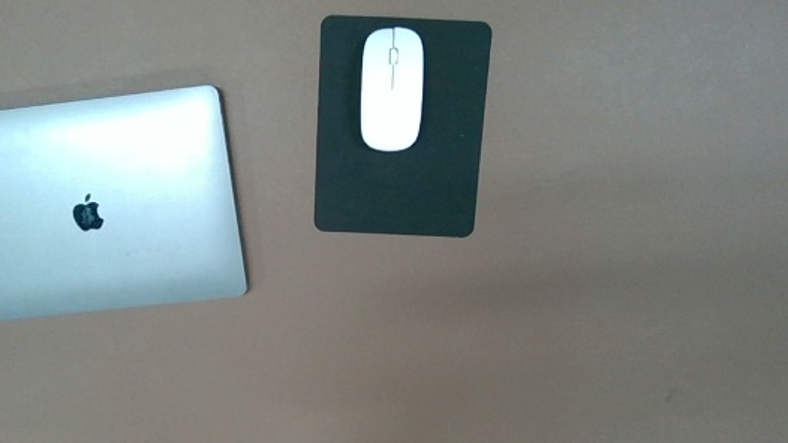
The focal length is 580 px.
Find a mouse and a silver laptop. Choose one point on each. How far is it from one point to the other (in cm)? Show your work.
Mouse: pixel (390, 98), depth: about 54.9 cm
Silver laptop: pixel (95, 205), depth: about 58.8 cm
Offset in the image plane: about 31.2 cm
Depth offset = 58.8 - 54.9 = 3.9 cm
Straight-line distance = sqrt(offset in the image plane^2 + depth offset^2) = sqrt(31.2^2 + 3.9^2) = 31.4 cm
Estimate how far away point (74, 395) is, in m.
0.647
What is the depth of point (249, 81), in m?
0.569
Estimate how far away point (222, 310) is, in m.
0.623
